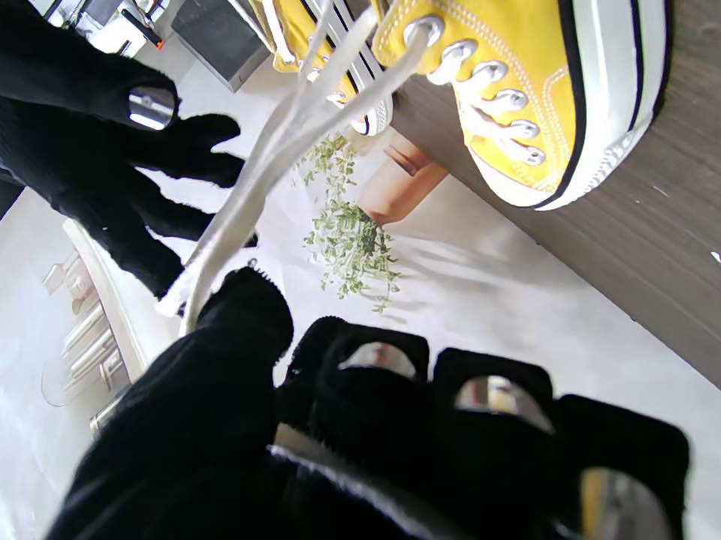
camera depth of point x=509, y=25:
0.126 metres.
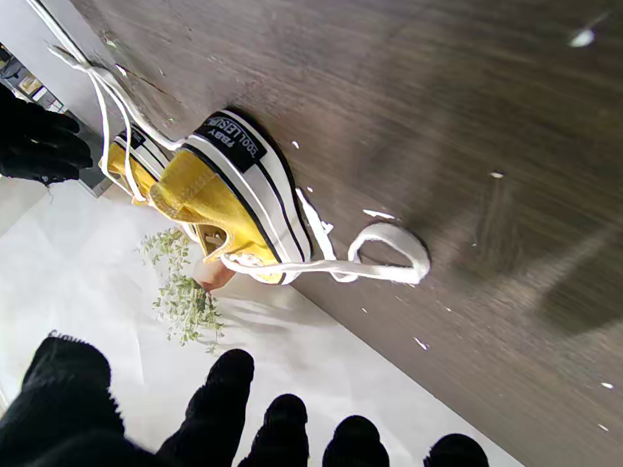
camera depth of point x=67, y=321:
0.623 metres.
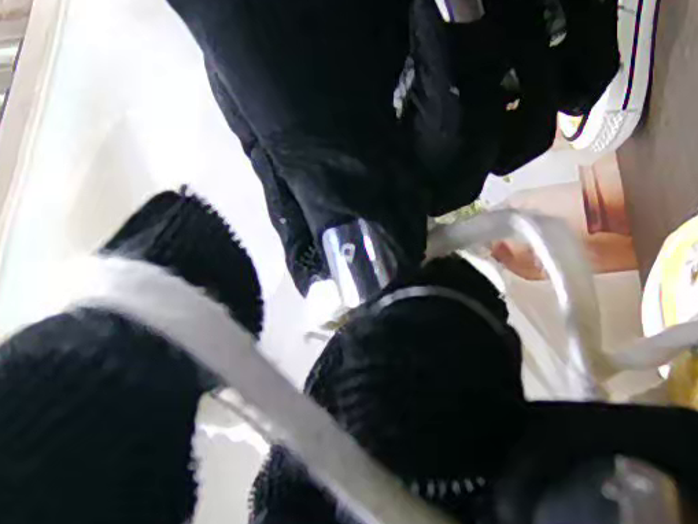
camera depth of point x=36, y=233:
0.604 metres.
